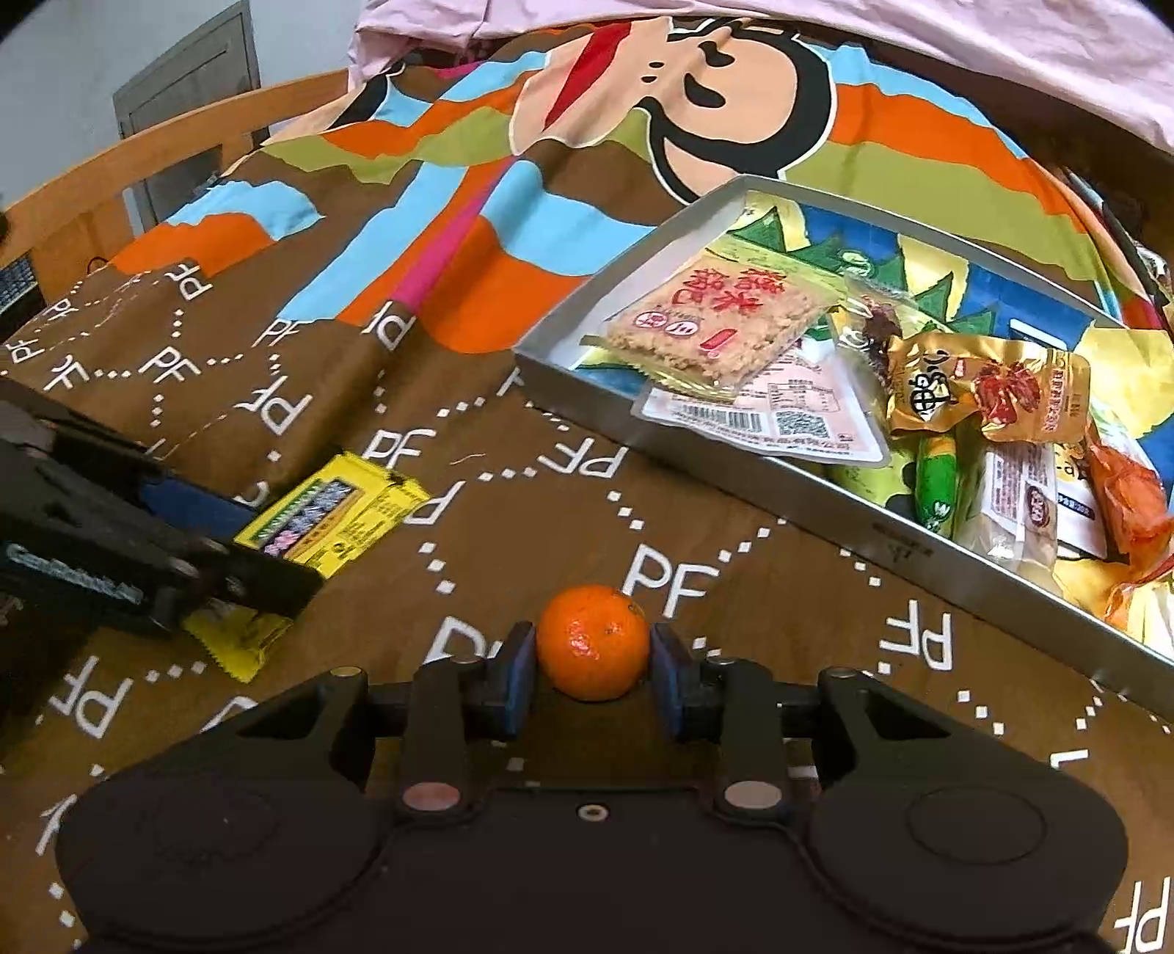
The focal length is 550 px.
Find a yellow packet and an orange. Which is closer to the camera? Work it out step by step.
Yellow packet: at (331, 514), depth ≈ 19.3 cm
Orange: at (593, 641), depth ≈ 13.1 cm
Comparison: 13.1 < 19.3
Answer: orange
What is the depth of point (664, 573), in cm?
19.4
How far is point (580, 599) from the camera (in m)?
0.14
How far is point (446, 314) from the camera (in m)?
0.27
